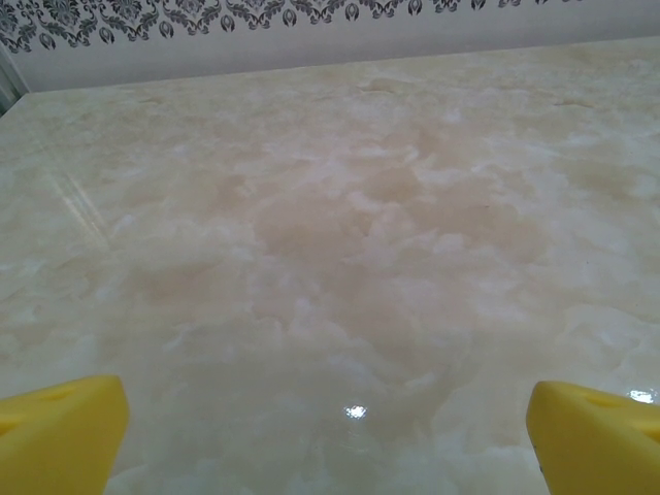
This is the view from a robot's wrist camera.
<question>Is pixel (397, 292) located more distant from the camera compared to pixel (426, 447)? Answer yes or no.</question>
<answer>Yes</answer>
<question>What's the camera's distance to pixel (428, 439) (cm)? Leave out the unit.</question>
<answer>16.2</answer>
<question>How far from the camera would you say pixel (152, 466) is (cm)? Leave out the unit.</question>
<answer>16.4</answer>
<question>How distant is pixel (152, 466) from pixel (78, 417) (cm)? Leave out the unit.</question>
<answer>10.5</answer>
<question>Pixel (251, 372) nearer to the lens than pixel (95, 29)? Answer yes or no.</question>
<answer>Yes</answer>
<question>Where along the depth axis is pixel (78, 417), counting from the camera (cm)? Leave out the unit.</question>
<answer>7.8</answer>
